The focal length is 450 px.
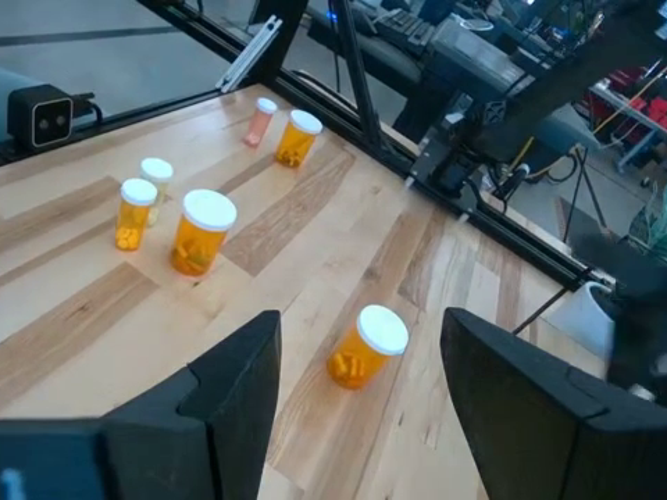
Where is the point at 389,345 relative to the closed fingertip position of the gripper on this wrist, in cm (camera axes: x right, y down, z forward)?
(3.7, 5.6, 24.6)

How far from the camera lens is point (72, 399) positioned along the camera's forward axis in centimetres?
27.7

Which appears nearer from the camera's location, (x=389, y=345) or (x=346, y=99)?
(x=389, y=345)

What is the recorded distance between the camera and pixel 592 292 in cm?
61.3

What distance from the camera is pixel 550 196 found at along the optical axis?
142.76 inches

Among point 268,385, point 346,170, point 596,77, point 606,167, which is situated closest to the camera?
point 268,385

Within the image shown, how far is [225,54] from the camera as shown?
2.495ft

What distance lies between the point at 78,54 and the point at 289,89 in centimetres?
174.0

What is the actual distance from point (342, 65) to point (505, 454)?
0.970m

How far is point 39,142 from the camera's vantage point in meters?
0.399

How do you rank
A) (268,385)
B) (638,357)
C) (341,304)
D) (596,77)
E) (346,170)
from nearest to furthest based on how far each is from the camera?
(268,385)
(638,357)
(341,304)
(596,77)
(346,170)

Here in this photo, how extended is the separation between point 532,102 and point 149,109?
0.495m

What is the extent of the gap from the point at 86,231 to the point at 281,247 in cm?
19.1

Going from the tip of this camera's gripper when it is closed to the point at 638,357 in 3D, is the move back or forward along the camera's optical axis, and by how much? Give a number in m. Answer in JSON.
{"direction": "forward", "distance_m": 0.178}

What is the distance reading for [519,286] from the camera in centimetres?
68.4

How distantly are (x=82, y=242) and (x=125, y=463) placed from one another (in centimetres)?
38.0

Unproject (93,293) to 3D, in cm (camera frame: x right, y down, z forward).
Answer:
(-18.5, 3.4, 33.8)

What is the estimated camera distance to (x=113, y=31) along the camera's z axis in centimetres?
231.7

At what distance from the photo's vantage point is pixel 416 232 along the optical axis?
2.150 ft

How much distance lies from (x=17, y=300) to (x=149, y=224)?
0.136 m

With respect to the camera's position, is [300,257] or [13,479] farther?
[300,257]

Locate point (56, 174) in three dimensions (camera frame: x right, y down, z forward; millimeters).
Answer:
(-258, -70, 405)

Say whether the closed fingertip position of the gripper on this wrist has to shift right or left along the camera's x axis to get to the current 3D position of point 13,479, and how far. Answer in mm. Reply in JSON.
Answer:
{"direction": "left", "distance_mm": 34}

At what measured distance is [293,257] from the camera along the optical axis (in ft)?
1.586

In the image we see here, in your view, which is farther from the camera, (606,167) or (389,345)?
(606,167)

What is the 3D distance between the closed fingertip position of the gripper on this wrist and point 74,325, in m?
0.282

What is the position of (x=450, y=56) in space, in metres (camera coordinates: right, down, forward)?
(0.267, -0.441, 1.023)
